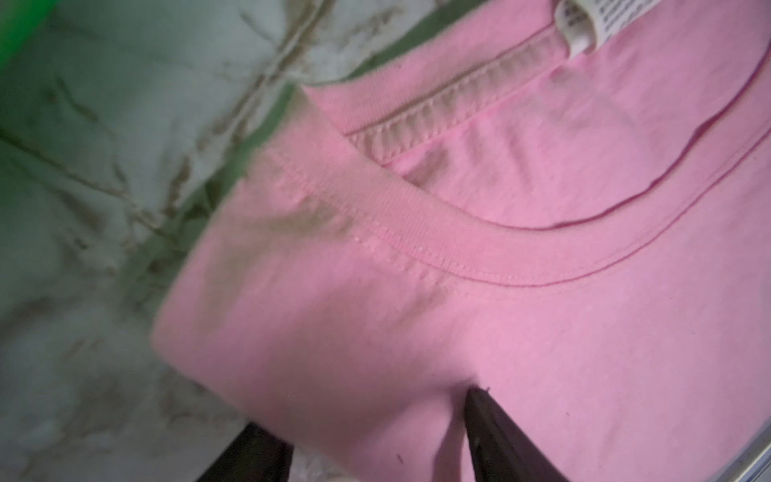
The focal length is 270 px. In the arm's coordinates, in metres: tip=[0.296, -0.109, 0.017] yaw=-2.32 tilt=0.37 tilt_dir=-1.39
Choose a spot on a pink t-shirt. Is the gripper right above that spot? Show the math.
Pink t-shirt: pixel (496, 215)
Spot straight below the gripper: (381, 401)
Offset right in the image ≈ 0.038 m
Offset up in the image ≈ 0.060 m
Image right, in the arm's axes = (cos(yaw), sin(yaw)) = (cos(-2.32), sin(-2.32)) = (-0.681, -0.732)
Image up, in the arm's axes = (-sin(yaw), cos(yaw)) = (0.732, -0.681)
Move = offset right × image right + offset up × image up = 0.038 × (-0.681, -0.732) + 0.060 × (0.732, -0.681) = (0.018, -0.069) m
Target = tip + move = (0.296, -0.109) + (0.018, -0.069) = (0.314, -0.178) m
Length of the move = √(0.018² + (-0.069)²) = 0.071 m
Lined up (within 0.02 m)? 0.071 ≥ 0.02, so no
